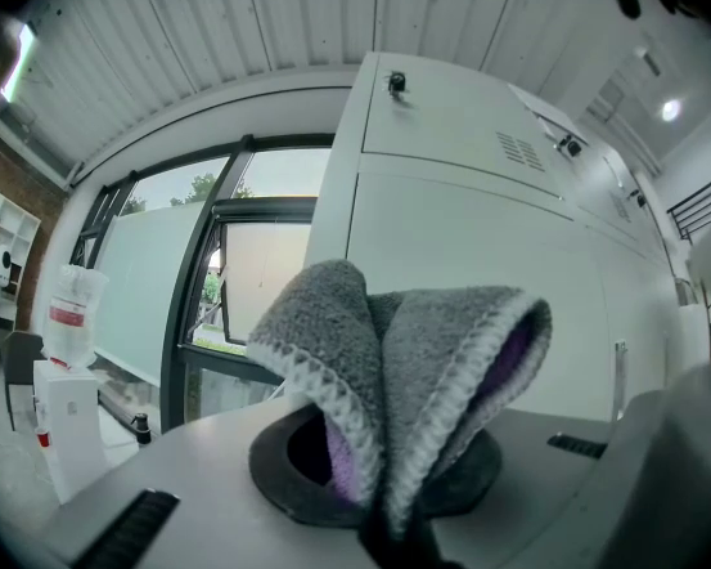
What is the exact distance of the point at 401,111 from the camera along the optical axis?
19.6cm

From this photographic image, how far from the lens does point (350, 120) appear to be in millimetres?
189

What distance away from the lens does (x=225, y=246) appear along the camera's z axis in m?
1.11

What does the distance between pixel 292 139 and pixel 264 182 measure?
416mm

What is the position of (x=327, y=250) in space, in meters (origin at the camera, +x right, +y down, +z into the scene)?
(-0.021, -0.025, 0.140)

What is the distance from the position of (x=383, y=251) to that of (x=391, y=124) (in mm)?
170

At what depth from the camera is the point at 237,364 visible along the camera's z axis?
2.531ft

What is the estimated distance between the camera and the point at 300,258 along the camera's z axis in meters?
1.06

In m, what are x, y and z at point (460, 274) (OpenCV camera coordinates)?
(0.078, -0.008, 0.132)

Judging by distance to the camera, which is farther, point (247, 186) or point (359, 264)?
point (247, 186)

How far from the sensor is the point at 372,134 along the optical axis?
18.0 centimetres

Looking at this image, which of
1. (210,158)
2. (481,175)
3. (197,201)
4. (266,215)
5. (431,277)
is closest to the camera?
(431,277)

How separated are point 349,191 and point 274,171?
1.44 m

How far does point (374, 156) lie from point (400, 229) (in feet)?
0.29

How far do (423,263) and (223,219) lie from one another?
1.30 metres

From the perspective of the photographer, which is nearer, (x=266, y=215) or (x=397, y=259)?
(x=397, y=259)

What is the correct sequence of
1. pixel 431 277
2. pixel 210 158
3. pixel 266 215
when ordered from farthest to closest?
1. pixel 210 158
2. pixel 266 215
3. pixel 431 277

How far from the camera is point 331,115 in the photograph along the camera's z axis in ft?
3.63

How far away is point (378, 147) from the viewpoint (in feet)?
0.57

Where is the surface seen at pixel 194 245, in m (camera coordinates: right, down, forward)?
(-0.912, -0.227, 0.924)

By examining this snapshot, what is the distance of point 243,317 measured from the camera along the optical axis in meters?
1.13

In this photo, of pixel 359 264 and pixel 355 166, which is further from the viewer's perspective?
pixel 355 166

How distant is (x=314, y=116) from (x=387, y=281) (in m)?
1.57
